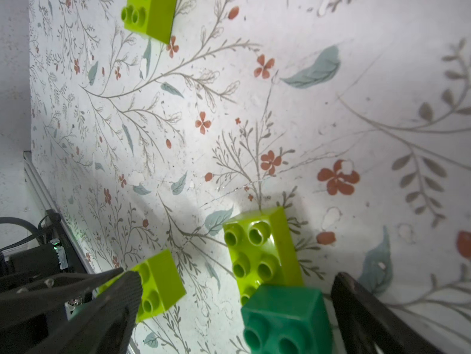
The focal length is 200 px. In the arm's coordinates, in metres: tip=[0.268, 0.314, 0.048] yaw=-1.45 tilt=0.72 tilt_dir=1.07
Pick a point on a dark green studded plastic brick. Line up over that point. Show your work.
Dark green studded plastic brick: pixel (288, 318)
Spot straight below the gripper: (251, 273)
Error right in the picture ≈ 0.026 m
Error up in the picture ≈ -0.001 m
Picture right, in the arm's axes = (cos(yaw), sin(yaw)) = (cos(-1.45), sin(-1.45)) = (0.121, -0.993)
Picture up, in the arm's axes = (-sin(yaw), cos(yaw)) = (0.993, 0.121)
Move = error right × picture right + error up × picture up = 0.026 × (0.121, -0.993) + (-0.001) × (0.993, 0.121) = (0.002, -0.026) m
Goal = tip + move = (0.268, 0.314) + (0.002, -0.026) = (0.270, 0.288) m
Distance to move = √(0.002² + (-0.026)²) = 0.026 m
Lined up already (within 0.02 m)? 0.026 ≥ 0.02, so no
